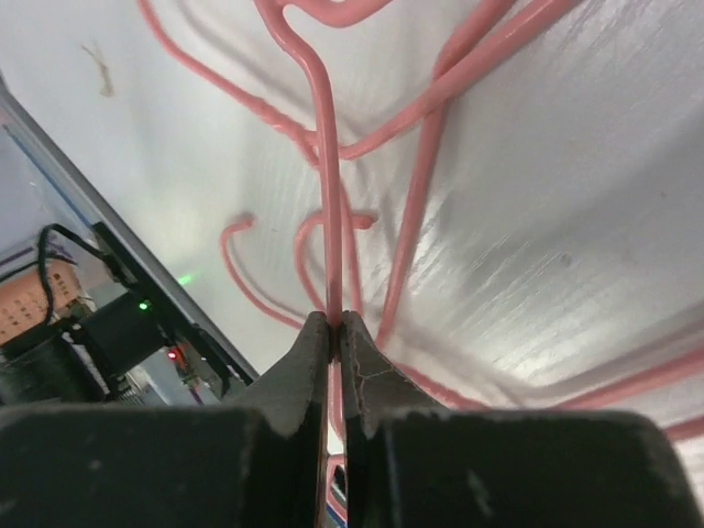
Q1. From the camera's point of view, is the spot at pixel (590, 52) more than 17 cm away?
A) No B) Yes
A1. A

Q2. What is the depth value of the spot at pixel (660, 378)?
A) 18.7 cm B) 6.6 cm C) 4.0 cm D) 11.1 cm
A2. D

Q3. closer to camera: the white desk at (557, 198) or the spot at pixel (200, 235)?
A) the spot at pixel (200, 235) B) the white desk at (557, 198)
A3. B

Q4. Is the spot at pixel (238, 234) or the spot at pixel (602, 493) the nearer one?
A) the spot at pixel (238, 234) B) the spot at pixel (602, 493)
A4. B

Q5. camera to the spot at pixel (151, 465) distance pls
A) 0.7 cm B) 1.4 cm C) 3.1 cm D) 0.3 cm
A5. C

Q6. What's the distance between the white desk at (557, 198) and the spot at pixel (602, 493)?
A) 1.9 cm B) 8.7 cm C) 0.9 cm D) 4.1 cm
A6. B

